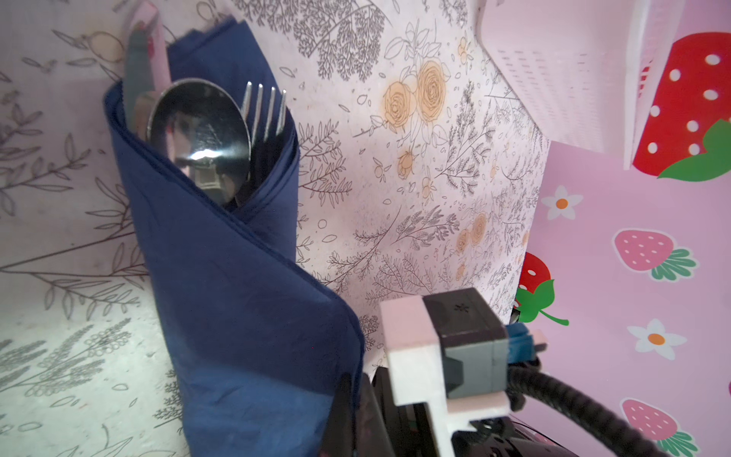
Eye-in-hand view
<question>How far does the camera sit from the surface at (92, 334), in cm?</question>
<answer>9.8</answer>
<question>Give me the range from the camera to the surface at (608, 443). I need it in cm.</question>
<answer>7.8</answer>
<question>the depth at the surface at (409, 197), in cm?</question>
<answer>21.0</answer>
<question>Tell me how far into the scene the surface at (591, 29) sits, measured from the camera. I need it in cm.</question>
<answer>15.0</answer>
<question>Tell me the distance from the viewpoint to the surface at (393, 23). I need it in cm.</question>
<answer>15.7</answer>
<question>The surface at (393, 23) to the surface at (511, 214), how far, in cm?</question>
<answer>33.5</answer>
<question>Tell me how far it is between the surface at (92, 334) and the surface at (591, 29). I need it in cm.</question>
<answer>28.7</answer>
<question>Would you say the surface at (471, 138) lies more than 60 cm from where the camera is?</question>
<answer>Nope.</answer>
